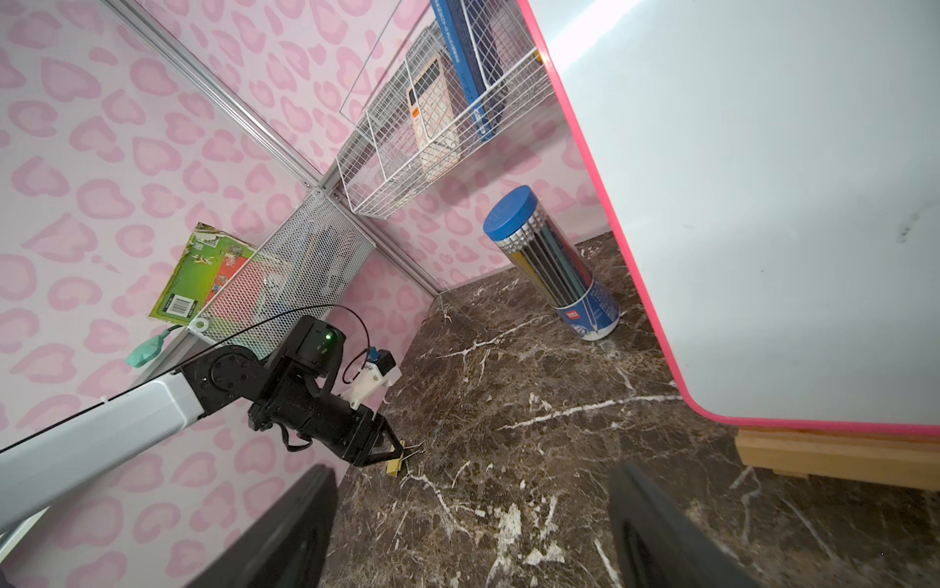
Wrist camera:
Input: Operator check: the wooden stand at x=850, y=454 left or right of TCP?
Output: Right.
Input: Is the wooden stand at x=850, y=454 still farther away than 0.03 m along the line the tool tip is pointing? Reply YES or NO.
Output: YES.
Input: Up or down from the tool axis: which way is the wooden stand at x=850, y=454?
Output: Down.
